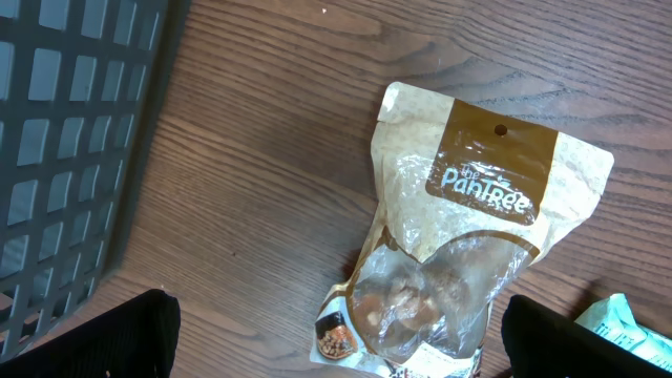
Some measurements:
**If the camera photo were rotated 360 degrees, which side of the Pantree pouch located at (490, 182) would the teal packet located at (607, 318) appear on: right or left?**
Right.

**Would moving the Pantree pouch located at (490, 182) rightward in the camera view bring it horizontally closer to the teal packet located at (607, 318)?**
Yes.

